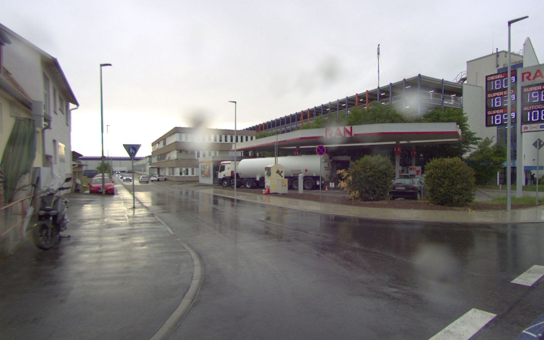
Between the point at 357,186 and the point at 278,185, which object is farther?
the point at 278,185

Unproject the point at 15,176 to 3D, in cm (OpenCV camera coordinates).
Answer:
(-630, 15, 793)

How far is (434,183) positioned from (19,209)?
15.8 metres

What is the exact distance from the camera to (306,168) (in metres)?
30.3

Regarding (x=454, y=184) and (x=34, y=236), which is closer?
(x=34, y=236)

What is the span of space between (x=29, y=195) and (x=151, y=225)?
304 centimetres

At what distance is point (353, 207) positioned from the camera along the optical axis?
1459 cm

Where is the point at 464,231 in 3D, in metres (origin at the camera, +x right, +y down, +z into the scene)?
(8.80, 2.68, 14.25)

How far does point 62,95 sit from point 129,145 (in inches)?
454

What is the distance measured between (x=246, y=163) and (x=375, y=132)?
582 inches

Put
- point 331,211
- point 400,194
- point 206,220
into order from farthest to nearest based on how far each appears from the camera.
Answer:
point 400,194
point 331,211
point 206,220

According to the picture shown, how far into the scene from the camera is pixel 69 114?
83.8 feet

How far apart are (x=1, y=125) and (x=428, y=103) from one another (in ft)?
166

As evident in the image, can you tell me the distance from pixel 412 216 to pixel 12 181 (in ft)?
41.9

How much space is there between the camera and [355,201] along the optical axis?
1677 cm

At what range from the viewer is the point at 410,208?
14.2 meters

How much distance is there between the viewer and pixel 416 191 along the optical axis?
18.2m

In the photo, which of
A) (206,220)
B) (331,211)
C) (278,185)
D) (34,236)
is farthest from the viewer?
(278,185)

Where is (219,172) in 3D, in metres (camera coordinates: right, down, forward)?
(-6.13, 0.31, 37.46)

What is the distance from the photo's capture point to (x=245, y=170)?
3483cm

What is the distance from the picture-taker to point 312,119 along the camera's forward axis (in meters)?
68.7

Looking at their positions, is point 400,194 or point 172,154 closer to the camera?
point 400,194

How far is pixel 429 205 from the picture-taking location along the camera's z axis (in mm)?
14816
